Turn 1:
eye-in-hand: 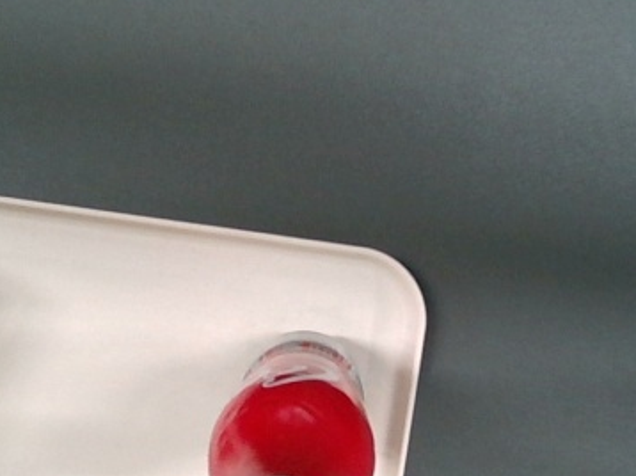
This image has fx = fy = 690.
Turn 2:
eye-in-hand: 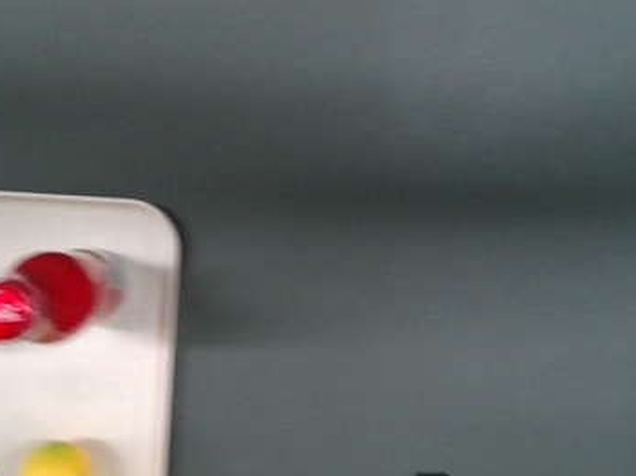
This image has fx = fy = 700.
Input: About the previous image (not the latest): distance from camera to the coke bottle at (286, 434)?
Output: Approx. 17.5cm
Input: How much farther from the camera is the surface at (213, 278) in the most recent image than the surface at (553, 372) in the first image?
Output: 15.1cm
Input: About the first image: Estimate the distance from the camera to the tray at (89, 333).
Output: Approx. 33.6cm
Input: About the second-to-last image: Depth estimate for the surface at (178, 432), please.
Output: Approx. 33.4cm
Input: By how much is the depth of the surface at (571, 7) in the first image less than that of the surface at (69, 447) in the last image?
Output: 9.6cm
